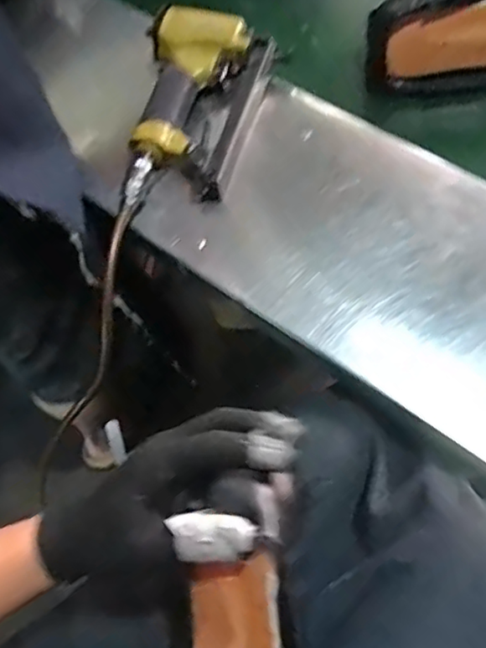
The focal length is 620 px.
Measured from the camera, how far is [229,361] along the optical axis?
918 millimetres

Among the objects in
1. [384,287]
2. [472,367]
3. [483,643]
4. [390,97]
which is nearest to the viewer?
[483,643]

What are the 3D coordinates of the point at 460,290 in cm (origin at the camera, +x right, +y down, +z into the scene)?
(18.4, -2.8, 51.6)

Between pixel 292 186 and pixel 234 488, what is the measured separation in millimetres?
345

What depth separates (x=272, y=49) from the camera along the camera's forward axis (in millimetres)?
655

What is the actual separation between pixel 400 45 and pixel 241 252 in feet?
0.879

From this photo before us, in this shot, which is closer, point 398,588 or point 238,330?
point 398,588

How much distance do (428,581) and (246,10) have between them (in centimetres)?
75.3

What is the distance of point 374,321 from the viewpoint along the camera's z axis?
0.515m

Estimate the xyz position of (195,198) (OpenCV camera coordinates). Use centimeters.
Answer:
(-4.3, -11.7, 60.5)

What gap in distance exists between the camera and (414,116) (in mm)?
678

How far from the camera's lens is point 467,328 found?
1.636ft

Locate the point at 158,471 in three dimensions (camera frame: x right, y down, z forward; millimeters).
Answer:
(-48, 86, 354)

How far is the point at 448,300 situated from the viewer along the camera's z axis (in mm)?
513

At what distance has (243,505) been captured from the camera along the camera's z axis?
336mm

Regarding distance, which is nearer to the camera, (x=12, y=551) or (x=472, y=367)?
(x=12, y=551)

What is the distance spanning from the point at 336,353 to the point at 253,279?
0.105m

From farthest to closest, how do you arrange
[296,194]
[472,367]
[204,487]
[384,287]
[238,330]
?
[238,330], [296,194], [384,287], [472,367], [204,487]

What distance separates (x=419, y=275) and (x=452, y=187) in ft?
0.324

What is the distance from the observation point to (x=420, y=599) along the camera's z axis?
0.403 metres

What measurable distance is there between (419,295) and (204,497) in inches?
10.84

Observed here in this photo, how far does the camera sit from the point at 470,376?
0.477 meters
